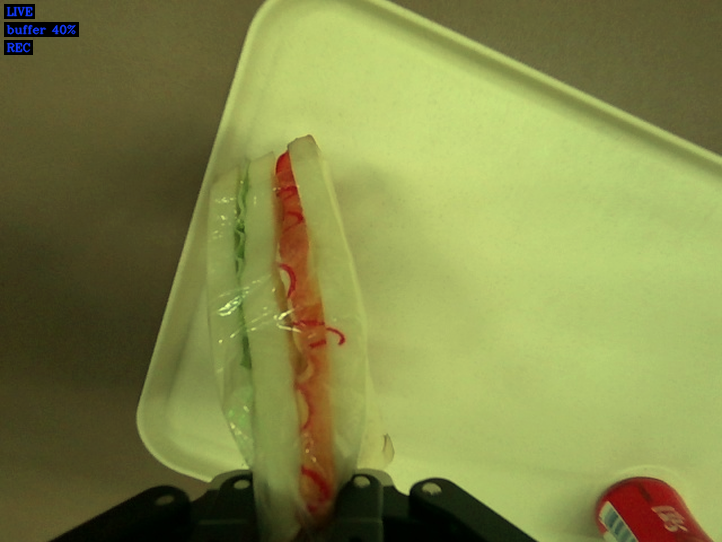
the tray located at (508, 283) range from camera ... 23 centimetres
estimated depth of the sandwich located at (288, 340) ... 12 centimetres
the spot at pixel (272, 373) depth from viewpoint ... 12 centimetres
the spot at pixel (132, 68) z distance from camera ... 21 centimetres
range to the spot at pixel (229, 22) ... 20 centimetres
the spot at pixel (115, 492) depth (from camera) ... 28 centimetres
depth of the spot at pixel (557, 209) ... 22 centimetres
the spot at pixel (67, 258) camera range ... 23 centimetres
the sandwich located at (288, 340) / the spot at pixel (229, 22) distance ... 16 centimetres
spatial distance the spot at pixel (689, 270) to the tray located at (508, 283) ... 9 centimetres
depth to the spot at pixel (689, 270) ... 22 centimetres
